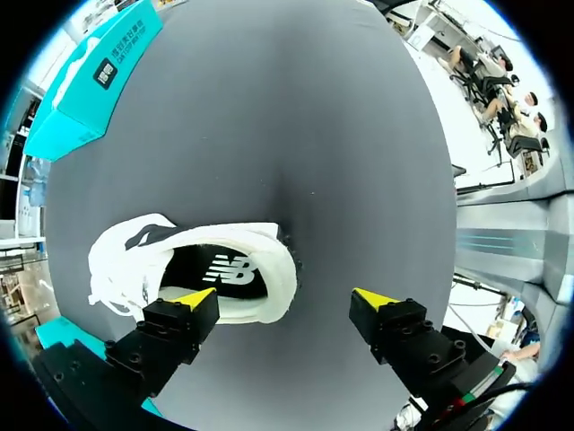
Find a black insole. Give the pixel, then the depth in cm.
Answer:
(220, 269), 17.7 cm

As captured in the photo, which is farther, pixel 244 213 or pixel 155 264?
pixel 244 213

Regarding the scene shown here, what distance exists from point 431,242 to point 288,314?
25.6cm

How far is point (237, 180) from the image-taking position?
8.77 inches

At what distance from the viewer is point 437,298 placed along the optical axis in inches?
9.80

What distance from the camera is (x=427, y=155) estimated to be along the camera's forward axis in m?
0.250

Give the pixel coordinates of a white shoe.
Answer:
(134,260)

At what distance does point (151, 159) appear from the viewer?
0.212 metres

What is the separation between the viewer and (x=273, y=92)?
0.229 m

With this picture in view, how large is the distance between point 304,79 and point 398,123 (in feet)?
0.557

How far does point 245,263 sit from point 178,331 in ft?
0.383

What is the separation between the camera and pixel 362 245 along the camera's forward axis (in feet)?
0.771

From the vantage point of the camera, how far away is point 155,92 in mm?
212

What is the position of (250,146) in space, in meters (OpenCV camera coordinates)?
(-0.044, -0.092, 0.225)

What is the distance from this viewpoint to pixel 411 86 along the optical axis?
25.4cm

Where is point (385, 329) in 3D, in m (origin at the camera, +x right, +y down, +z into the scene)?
(0.041, 0.045, 0.061)

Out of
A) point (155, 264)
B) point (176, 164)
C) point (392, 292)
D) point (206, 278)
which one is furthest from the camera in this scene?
point (392, 292)

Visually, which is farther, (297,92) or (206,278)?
(297,92)

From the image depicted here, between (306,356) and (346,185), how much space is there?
0.818 ft
